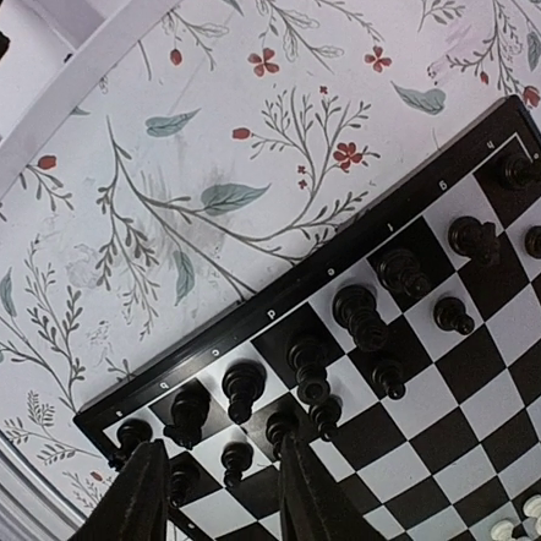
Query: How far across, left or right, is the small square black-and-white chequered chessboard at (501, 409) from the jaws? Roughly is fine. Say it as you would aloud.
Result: fifteen centimetres right
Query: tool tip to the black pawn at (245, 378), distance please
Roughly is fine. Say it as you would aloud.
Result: nine centimetres
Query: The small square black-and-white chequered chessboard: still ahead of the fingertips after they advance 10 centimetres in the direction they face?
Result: no
